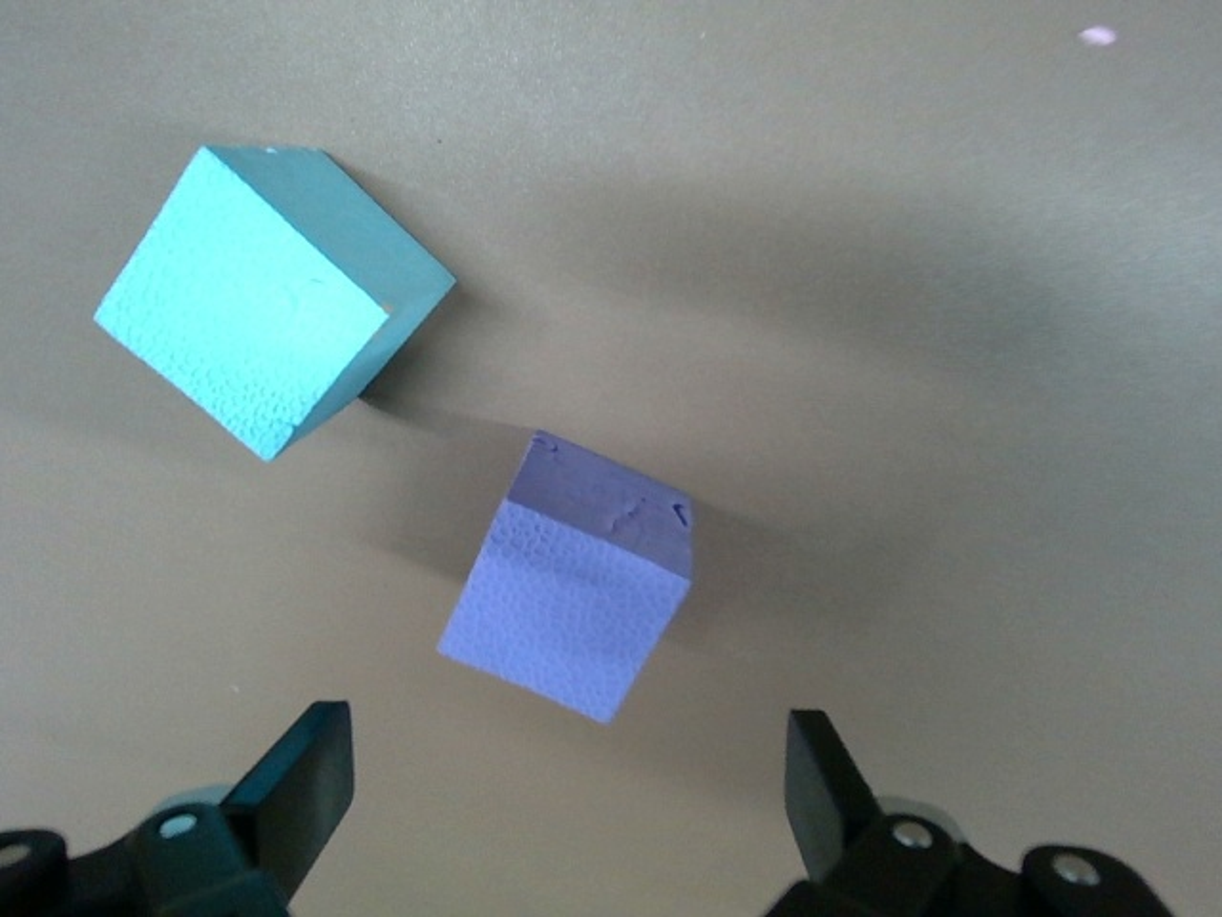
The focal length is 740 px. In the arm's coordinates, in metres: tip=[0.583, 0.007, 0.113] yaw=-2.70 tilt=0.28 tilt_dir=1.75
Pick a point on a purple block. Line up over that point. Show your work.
Purple block: at (579, 581)
Going straight down, the gripper lands at: (595, 610)
Offset right in the image ~ -0.004 m
Offset up in the image ~ 0.010 m
Image right, in the arm's axes = (cos(yaw), sin(yaw)) = (cos(-2.70), sin(-2.70)) = (-0.904, -0.427)
Image up, in the arm's axes = (-sin(yaw), cos(yaw)) = (0.427, -0.904)
Move = offset right * image right + offset up * image up = -0.004 * (-0.904, -0.427) + 0.010 * (0.427, -0.904) = (0.008, -0.007) m
Target = tip + move = (0.583, 0.007) + (0.008, -0.007) = (0.591, 0.000) m
Length of the move = sqrt(0.008**2 + (-0.007)**2) = 0.011 m
Already lined up (within 0.02 m)? 0.011 < 0.02, so yes
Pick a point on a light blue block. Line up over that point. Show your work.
Light blue block: at (273, 287)
Going straight down, the gripper lands at: (595, 610)
Offset right in the image ~ -0.078 m
Offset up in the image ~ 0.094 m
Image right, in the arm's axes = (cos(yaw), sin(yaw)) = (cos(-2.70), sin(-2.70)) = (-0.904, -0.427)
Image up, in the arm's axes = (-sin(yaw), cos(yaw)) = (0.427, -0.904)
Move = offset right * image right + offset up * image up = -0.078 * (-0.904, -0.427) + 0.094 * (0.427, -0.904) = (0.111, -0.052) m
Target = tip + move = (0.583, 0.007) + (0.111, -0.052) = (0.694, -0.045) m
Length of the move = sqrt(0.111**2 + (-0.052)**2) = 0.123 m
Already lined up (within 0.02 m)? 0.123 >= 0.02, so no
